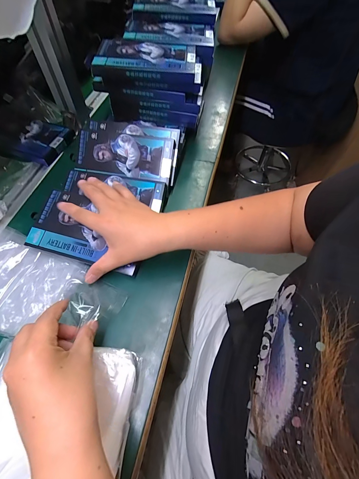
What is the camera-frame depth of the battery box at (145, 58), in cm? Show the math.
Opposite edges: (94, 57), (200, 64)
Actual size across the view ≈ 18.0 cm
Apparent size = √((200 − 94)² + (64 − 57)²) = 106 px
Focal length ≈ 240 px
Depth = focal length × actual size ÷ apparent size = 240 × 18.0 ÷ 106 = 40.8 cm
